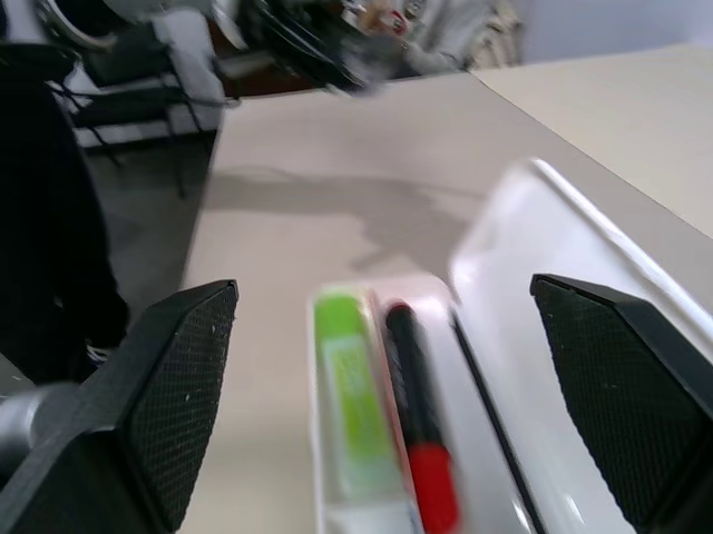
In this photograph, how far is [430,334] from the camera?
0.890ft

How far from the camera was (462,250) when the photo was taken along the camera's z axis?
274 mm

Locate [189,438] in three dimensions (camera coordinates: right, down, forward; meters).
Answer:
(-0.026, 0.028, 0.072)

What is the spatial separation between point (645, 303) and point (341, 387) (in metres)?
0.167

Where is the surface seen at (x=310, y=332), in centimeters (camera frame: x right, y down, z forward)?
(-2.6, 4.2, 28.7)

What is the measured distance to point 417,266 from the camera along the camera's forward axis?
1.088 feet

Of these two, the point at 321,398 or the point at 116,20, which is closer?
the point at 321,398

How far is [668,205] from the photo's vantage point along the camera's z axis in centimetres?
37.5

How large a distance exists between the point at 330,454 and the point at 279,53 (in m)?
0.220

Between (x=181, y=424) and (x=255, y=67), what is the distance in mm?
252

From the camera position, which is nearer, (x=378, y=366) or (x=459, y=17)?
(x=378, y=366)

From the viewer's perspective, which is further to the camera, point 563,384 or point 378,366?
point 378,366

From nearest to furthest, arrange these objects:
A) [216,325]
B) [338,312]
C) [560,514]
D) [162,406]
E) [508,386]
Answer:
[162,406] → [216,325] → [560,514] → [508,386] → [338,312]

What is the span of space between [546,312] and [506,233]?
0.508ft

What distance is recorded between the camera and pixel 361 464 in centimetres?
19.3

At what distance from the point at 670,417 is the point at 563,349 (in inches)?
1.13

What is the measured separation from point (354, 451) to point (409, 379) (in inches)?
1.82

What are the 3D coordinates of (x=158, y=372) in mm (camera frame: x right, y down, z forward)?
(-27, 15, 63)

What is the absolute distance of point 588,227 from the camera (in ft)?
0.614

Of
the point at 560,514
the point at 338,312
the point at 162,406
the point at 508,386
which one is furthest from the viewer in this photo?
the point at 338,312

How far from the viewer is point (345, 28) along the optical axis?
0.252 metres

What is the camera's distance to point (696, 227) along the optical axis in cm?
34.7

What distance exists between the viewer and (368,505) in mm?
193
